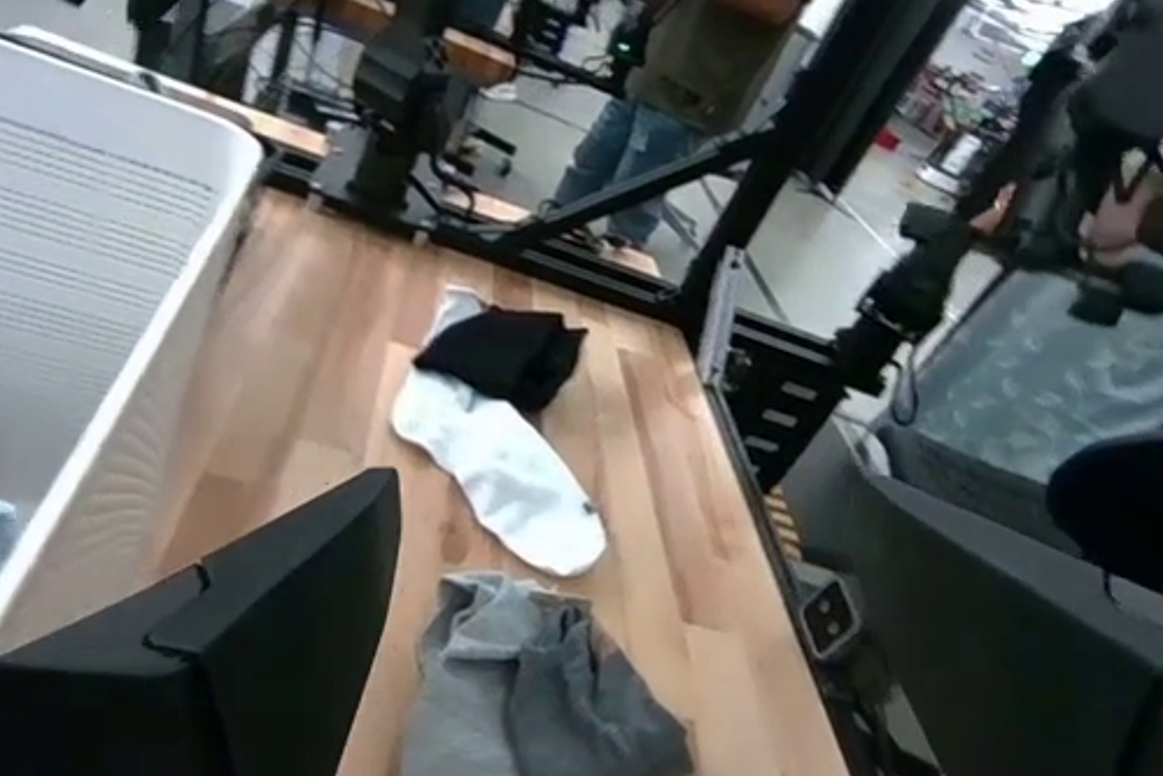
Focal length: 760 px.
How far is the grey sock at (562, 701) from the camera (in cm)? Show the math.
Physical size ~ 6.8 cm
Edges: (508, 709), (647, 689)
Apparent size = sqrt((647 - 508)**2 + (709 - 689)**2) = 140 px
Distance = focal length * physical size / apparent size = 760 * 6.8 / 140 = 36.9 cm
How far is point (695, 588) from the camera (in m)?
0.54
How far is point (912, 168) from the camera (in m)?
4.68
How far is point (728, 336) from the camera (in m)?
0.83
